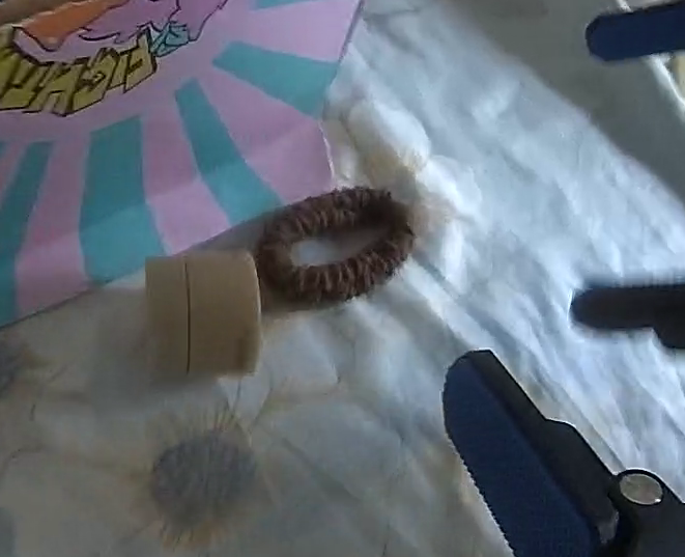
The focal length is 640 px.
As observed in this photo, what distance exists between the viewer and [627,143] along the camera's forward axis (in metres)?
0.28

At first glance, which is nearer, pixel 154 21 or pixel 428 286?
pixel 154 21

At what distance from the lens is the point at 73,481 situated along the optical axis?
15.3 cm

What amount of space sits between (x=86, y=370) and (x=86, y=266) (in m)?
0.03

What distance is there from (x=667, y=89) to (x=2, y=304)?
29.6cm

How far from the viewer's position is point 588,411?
0.21 m

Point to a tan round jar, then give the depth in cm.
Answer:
(205, 315), 15.6 cm

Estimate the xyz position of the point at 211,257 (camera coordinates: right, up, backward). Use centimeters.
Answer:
(-3.3, 0.5, -16.1)

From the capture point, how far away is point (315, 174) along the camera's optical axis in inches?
7.85

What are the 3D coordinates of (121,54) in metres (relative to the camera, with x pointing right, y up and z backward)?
(-0.042, 0.043, -0.112)

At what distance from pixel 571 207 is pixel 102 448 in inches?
7.32

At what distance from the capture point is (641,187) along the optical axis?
267mm

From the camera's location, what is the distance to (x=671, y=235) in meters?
0.27

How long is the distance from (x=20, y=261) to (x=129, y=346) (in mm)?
40

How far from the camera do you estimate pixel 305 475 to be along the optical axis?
0.552 feet

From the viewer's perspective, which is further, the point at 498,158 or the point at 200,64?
the point at 498,158

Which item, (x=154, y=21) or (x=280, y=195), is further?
(x=280, y=195)

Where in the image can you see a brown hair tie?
(335, 245)

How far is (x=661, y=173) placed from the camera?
0.28 meters
